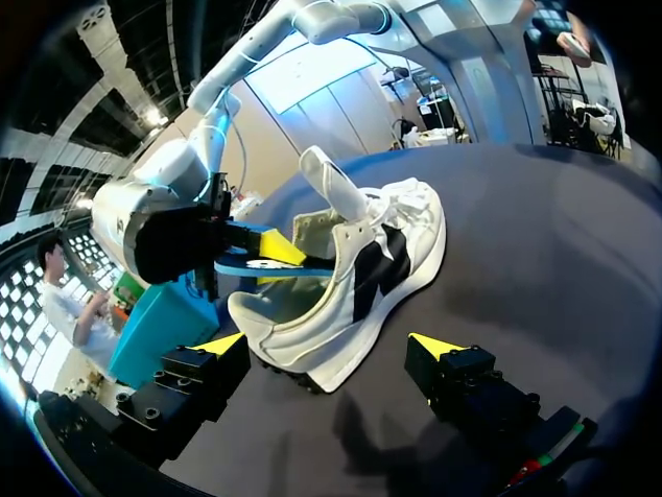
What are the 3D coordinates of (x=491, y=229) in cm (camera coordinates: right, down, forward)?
(19.6, -2.5, 21.8)

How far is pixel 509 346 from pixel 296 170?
233.9 cm

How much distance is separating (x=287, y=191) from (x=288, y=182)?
0.164 metres

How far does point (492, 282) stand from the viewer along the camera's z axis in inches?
6.89

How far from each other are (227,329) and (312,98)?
2.457 m

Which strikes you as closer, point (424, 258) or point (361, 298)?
point (361, 298)

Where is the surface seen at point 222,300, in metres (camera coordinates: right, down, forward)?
(-0.257, 0.122, 0.471)

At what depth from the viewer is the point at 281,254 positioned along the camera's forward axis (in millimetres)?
175

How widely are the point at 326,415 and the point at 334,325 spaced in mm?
97

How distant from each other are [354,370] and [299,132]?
2.370 meters

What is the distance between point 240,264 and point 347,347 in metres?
0.117

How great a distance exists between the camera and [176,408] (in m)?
0.038

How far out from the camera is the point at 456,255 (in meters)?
0.226

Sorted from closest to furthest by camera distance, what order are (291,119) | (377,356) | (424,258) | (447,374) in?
(447,374) → (377,356) → (424,258) → (291,119)

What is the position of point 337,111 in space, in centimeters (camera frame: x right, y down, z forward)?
(8.2, -160.0, 221.7)

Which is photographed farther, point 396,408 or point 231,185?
point 231,185

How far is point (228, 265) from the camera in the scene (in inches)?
6.15

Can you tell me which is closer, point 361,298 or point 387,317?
point 361,298

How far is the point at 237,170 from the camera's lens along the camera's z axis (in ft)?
6.561

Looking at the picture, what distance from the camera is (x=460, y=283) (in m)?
0.198

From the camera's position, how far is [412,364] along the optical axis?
0.305 feet

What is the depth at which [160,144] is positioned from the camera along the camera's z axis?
5.174 ft

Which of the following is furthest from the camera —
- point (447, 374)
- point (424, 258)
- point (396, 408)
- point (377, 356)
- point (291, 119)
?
point (291, 119)
